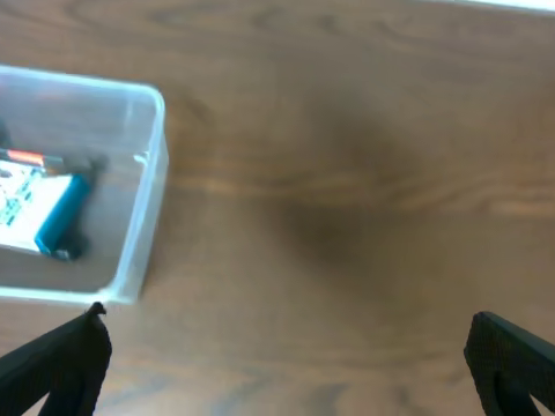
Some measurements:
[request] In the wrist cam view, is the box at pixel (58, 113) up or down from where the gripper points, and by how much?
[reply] The gripper-frame vertical offset from the gripper line to the box comes out to 0.005m up.
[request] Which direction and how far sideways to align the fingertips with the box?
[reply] The TCP must translate sideways to align with the box, by 0.213m left.
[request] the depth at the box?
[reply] The estimated depth of the box from the camera is 0.348m.
